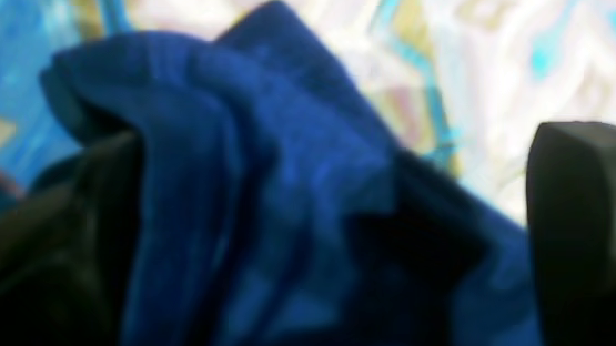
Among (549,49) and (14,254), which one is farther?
(549,49)

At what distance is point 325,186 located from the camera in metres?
0.123

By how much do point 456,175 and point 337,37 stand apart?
4.5cm

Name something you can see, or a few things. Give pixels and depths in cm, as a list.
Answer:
- T-shirt [259, 159]: 12.0 cm

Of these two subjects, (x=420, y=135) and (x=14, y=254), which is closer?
(x=14, y=254)

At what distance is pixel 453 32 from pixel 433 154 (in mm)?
32

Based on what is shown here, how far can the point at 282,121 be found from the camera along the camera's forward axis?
12.0 cm

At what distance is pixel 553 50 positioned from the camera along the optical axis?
16.3cm

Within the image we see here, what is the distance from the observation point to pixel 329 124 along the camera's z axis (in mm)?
123

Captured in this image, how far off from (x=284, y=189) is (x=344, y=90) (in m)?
0.029

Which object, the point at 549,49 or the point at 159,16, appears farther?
the point at 549,49

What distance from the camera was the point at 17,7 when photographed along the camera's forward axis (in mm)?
123

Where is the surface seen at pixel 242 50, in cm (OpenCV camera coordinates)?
(-1.3, -2.5, 13.0)

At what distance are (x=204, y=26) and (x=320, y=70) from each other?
0.026m

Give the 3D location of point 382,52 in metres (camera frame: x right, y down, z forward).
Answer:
(0.019, -0.029, 0.147)

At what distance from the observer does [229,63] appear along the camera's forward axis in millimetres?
119

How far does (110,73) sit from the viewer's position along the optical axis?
11.9 centimetres

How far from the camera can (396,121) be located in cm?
14.7
